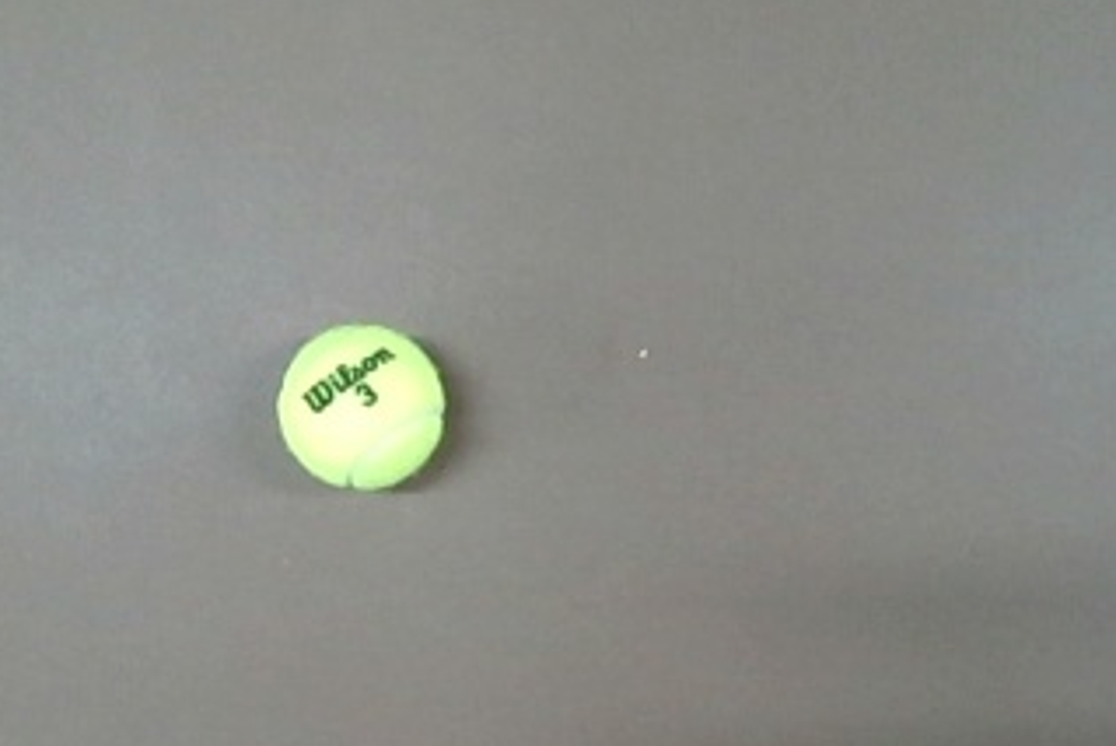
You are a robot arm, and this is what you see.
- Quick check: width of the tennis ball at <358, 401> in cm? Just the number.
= 6.7
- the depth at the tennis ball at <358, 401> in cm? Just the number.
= 54.0
